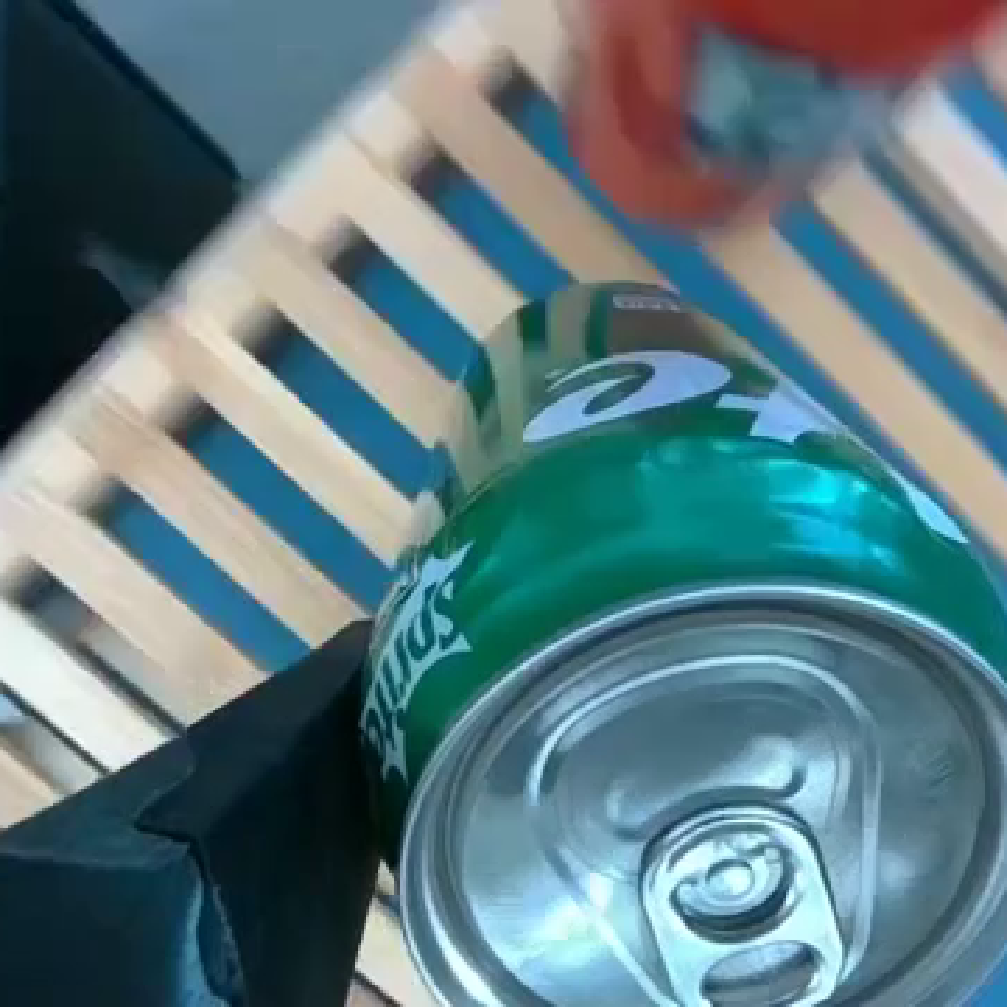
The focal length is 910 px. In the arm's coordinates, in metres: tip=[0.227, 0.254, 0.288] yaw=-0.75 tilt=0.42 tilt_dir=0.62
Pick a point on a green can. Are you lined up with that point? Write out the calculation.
Green can: pixel (689, 700)
Going straight down, the gripper lands at: (682, 670)
Error right in the picture: about -0.005 m
Error up in the picture: about 0.001 m
Picture right, in the arm's axes = (cos(yaw), sin(yaw)) = (cos(-0.75), sin(-0.75)) = (0.732, -0.682)
Picture up, in the arm's axes = (-sin(yaw), cos(yaw)) = (0.682, 0.732)
Move = error right * picture right + error up * picture up = -0.005 * (0.732, -0.682) + 0.001 * (0.682, 0.732) = (-0.003, 0.004) m
Goal = tip + move = (0.227, 0.254) + (-0.003, 0.004) = (0.224, 0.258) m
Distance to move = sqrt((-0.003)^2 + 0.004^2) = 0.005 m
Lined up (within 0.02 m)? 0.005 < 0.02, so yes
